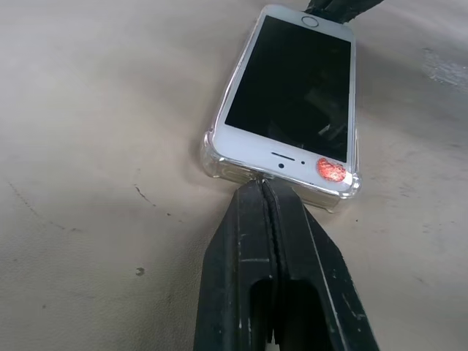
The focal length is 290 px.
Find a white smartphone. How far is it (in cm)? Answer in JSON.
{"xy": [311, 134], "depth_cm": 11.9}
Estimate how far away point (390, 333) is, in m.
0.08
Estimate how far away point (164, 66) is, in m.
0.14
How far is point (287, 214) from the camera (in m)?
0.07
